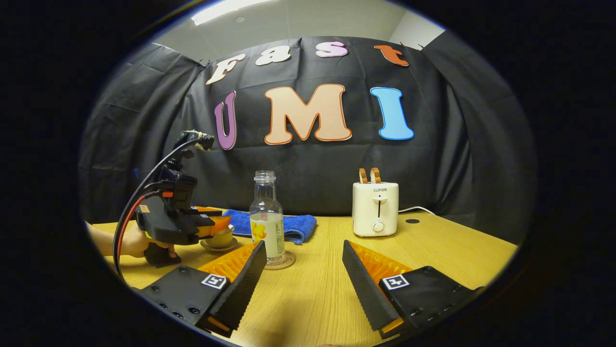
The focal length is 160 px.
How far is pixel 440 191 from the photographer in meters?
0.52

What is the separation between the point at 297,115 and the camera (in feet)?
2.10

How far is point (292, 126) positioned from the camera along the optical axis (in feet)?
2.14

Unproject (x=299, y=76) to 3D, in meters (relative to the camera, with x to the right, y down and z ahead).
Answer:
(-0.053, -0.606, 0.652)

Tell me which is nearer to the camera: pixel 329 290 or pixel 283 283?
pixel 329 290

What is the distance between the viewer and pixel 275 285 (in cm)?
19.3

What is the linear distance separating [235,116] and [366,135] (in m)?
0.67

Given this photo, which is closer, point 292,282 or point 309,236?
point 292,282

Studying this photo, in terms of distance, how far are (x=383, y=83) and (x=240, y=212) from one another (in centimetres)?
96.7

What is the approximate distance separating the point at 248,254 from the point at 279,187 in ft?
1.95

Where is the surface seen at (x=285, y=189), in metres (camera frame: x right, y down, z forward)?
(-0.110, 0.064, 0.695)

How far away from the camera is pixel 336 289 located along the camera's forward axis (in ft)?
0.59

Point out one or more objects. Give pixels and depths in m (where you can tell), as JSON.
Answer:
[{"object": "teacup", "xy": [220, 238], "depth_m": 0.278}, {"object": "water bottle", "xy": [267, 221]}, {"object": "cream toaster", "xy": [375, 208], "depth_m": 0.376}]

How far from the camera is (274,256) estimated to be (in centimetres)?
26.1

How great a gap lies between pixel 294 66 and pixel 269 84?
0.643 ft

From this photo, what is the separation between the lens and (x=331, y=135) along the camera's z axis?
62.6cm

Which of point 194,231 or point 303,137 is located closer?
point 194,231

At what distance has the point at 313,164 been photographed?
0.65 m
